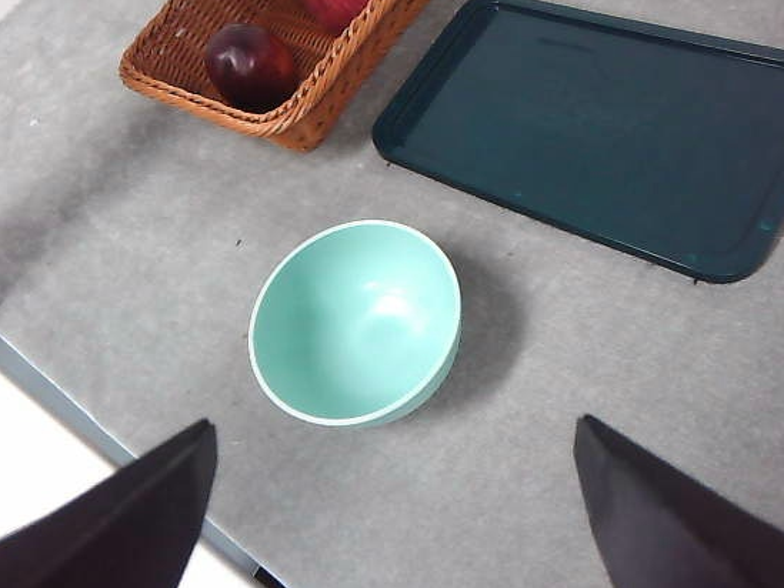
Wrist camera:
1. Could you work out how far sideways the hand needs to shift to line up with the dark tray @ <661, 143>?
16.2 centimetres to the right.
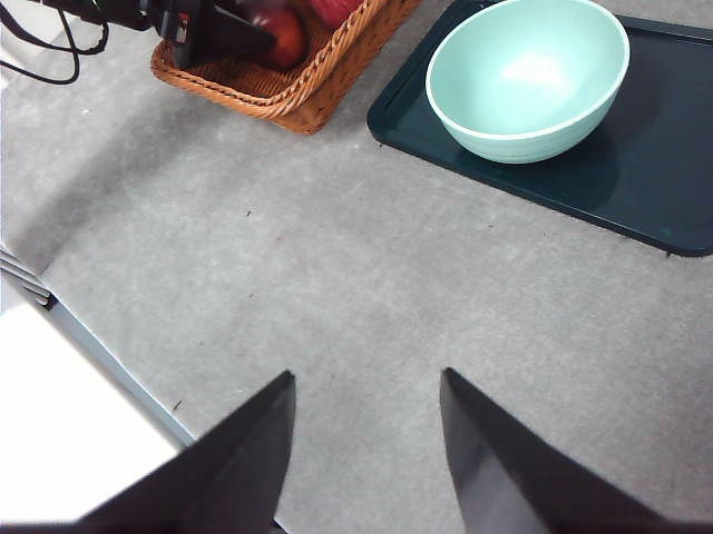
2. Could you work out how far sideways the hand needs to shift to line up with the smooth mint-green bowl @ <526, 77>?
11.7 centimetres to the right.
